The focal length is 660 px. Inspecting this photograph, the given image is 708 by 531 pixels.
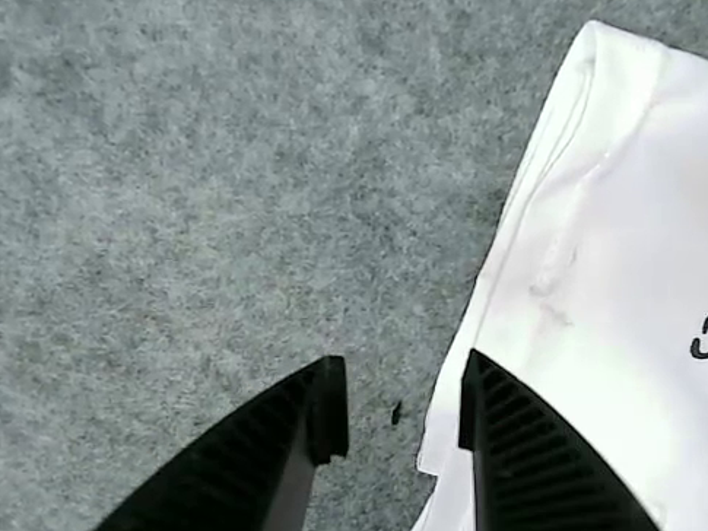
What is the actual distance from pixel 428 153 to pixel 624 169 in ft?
0.160

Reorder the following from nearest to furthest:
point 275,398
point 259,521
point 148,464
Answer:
point 259,521 → point 275,398 → point 148,464

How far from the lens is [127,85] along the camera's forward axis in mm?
166

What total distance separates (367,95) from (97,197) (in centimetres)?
7.5

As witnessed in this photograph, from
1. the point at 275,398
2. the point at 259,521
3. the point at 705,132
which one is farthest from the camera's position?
the point at 705,132

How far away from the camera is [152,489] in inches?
3.67

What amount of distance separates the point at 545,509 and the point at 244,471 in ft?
0.140

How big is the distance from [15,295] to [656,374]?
0.580 feet

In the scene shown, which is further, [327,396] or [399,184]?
[399,184]

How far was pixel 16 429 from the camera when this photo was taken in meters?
0.199

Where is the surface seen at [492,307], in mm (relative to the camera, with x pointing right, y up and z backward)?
(37, -11, -178)

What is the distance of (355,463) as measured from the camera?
0.197 metres

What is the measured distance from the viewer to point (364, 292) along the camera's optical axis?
0.180 m

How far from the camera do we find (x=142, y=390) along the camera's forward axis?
19.3 cm

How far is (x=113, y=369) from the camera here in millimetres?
191

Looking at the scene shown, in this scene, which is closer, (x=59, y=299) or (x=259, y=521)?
(x=259, y=521)

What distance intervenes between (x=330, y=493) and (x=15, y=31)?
151 mm

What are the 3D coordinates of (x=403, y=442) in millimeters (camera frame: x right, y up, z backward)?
(15, -52, -194)

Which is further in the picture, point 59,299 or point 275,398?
point 59,299

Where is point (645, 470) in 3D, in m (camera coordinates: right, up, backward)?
(0.084, -0.059, -0.189)

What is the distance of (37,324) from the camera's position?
0.615 feet

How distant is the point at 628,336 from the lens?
0.586 ft

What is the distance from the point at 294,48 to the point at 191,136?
0.034 metres
